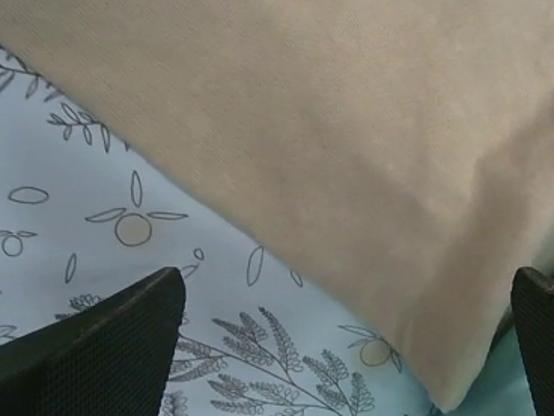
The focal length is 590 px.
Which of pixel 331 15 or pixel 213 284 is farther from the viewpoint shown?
pixel 213 284

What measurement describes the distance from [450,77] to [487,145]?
0.026 m

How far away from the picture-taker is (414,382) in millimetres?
205

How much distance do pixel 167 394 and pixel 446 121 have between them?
115 mm

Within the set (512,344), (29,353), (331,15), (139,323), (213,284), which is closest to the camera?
(29,353)

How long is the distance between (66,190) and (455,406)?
130mm

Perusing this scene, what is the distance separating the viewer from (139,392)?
12.2 centimetres

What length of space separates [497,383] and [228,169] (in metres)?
0.110

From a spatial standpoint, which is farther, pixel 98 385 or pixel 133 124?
pixel 133 124

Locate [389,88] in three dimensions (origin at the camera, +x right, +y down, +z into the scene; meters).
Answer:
(0.030, -0.032, 0.158)

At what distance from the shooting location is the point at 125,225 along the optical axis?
157mm

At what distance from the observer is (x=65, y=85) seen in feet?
0.459

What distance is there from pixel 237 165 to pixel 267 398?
80mm

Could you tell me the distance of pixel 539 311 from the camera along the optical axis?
4.75 inches

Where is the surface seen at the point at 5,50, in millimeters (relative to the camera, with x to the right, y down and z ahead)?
(-58, -34, 135)

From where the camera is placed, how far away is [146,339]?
0.127 m

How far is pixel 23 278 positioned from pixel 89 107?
47 mm

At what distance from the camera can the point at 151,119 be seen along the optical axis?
0.483ft

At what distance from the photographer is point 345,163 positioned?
0.164m

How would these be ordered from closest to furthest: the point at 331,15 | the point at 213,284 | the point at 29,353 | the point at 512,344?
the point at 29,353 → the point at 331,15 → the point at 213,284 → the point at 512,344

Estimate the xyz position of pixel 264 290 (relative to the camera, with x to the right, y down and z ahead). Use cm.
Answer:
(-0.3, 2.4, 17.5)

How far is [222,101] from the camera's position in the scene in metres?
0.149

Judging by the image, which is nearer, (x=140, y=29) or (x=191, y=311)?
(x=140, y=29)
